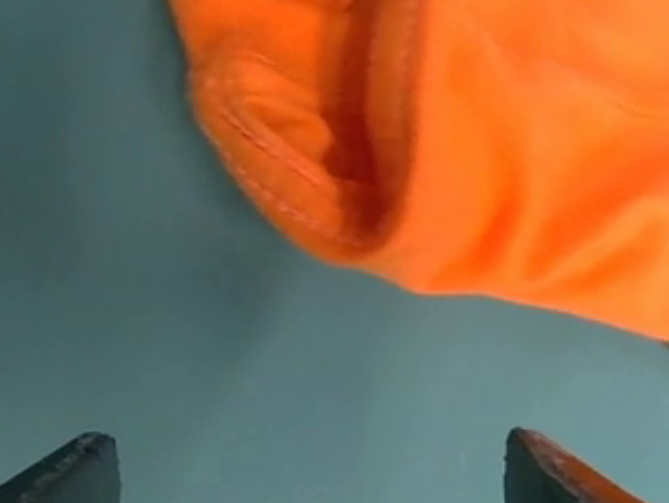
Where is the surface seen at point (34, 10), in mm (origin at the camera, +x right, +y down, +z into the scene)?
(-57, -46, 169)

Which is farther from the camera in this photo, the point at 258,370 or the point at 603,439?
the point at 603,439

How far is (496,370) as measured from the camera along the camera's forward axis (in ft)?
0.722

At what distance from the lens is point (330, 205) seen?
17.3 centimetres

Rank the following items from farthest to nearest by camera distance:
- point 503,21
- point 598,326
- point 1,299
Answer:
point 598,326 → point 503,21 → point 1,299

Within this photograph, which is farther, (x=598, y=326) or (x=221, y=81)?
(x=598, y=326)

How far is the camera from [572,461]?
0.414ft

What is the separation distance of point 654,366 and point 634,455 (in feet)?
0.084

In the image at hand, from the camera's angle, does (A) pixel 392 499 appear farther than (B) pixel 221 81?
Yes

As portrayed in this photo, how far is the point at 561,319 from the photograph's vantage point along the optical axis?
0.228 meters

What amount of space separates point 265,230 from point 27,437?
0.066 meters

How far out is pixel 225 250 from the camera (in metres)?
0.187

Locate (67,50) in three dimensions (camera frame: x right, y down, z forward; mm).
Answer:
(-52, -39, 172)

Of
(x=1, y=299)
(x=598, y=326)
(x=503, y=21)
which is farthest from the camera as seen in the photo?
(x=598, y=326)

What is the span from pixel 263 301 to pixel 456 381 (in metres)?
0.056

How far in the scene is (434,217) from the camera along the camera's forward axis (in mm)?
176

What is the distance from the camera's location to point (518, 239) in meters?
0.192

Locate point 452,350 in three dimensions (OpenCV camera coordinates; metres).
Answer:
(0.029, 0.025, 0.214)

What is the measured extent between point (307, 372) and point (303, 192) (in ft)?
0.153

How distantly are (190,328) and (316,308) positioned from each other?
30mm

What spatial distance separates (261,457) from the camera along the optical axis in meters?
0.193

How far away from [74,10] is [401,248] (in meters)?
0.079

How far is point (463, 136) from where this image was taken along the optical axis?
18.1 centimetres
